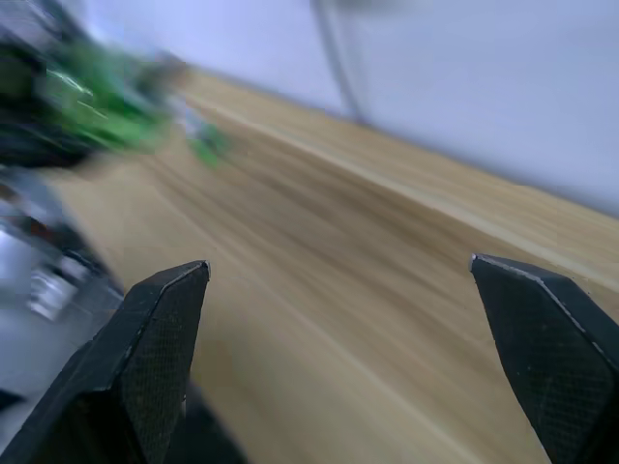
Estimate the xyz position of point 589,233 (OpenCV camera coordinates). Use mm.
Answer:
(210, 2, 283)

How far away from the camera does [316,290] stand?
340 millimetres

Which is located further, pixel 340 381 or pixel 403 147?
pixel 403 147

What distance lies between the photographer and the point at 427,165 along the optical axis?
370 mm

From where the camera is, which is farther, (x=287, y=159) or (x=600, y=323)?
(x=287, y=159)

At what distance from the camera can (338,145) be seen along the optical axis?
427mm

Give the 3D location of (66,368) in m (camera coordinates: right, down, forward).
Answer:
(-0.041, 0.023, 0.062)

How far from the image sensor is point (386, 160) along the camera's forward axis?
0.391 meters

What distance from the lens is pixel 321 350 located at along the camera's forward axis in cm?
30.9

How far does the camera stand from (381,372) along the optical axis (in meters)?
0.280

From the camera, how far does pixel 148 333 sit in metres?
0.066

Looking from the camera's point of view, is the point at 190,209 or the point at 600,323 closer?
the point at 600,323

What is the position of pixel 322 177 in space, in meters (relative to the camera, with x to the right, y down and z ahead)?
(0.013, -0.057, 0.410)

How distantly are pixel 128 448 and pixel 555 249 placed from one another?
1.019ft

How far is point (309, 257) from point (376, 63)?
217 millimetres

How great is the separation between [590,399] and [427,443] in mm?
218

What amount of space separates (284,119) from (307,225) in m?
0.173

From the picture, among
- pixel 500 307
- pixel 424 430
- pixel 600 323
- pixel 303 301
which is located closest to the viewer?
pixel 600 323

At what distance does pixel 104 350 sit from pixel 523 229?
1.036ft

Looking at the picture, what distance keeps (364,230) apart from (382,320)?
0.089 metres

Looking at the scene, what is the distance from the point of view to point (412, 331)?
0.288m

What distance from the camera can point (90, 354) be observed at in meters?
0.063

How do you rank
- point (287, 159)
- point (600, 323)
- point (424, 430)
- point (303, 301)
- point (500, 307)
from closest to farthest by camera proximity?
point (600, 323)
point (500, 307)
point (424, 430)
point (303, 301)
point (287, 159)
